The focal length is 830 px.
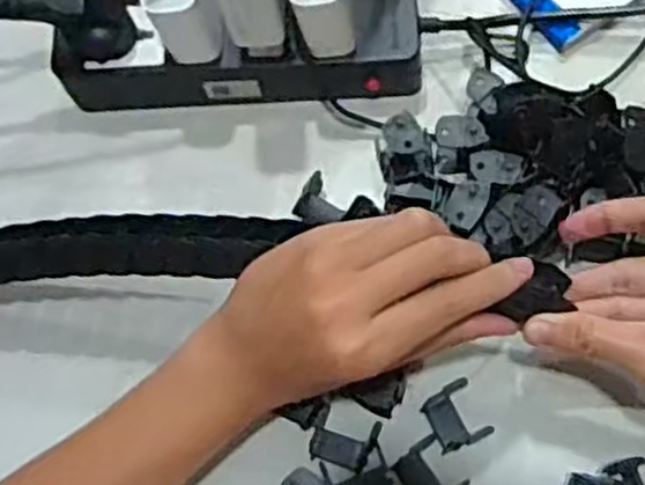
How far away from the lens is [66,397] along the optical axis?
468mm

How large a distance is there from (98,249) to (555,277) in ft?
0.72

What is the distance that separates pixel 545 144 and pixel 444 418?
15.5cm

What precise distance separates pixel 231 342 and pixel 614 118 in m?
0.24

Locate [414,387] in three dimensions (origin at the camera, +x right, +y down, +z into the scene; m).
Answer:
(0.049, 0.077, 0.436)

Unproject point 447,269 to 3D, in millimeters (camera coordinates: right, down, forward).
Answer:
(52, 11, 341)

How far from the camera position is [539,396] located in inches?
16.80

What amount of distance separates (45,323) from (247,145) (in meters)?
0.15

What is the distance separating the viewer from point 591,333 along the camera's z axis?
353 mm

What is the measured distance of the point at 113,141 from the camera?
0.53m

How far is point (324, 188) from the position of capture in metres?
0.49

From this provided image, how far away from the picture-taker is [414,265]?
1.102ft

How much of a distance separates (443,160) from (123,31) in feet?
0.62

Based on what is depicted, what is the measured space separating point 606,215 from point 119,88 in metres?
0.29

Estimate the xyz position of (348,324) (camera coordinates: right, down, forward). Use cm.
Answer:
(1.1, 3.3, 33.2)

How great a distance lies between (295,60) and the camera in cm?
49.4

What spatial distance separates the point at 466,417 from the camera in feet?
1.39

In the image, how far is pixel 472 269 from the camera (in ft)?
1.14
